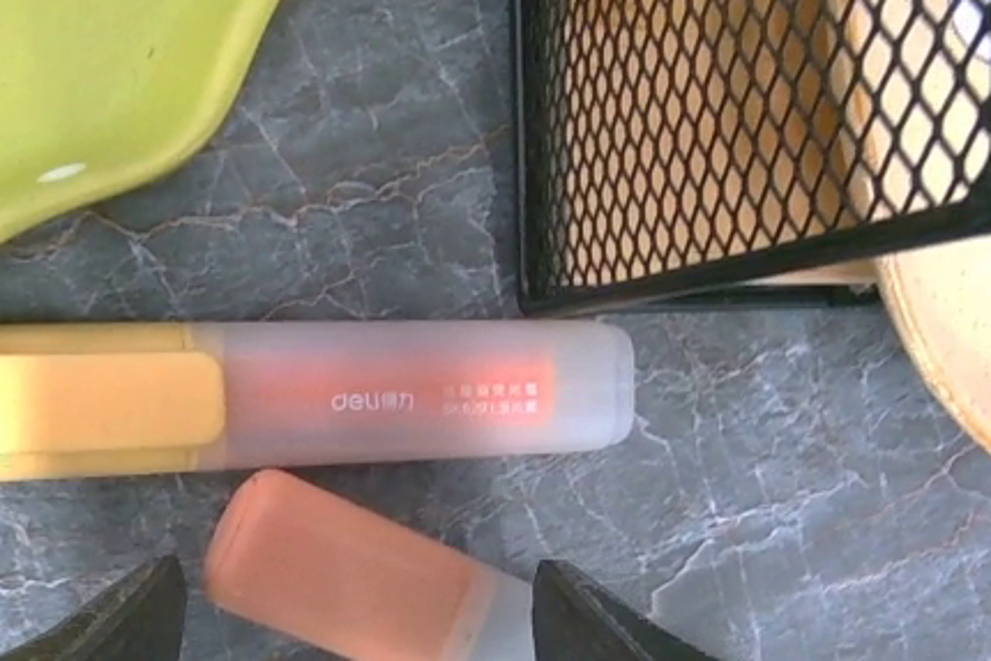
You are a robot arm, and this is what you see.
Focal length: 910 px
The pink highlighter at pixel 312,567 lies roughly 0.8 cm from the fingertips.
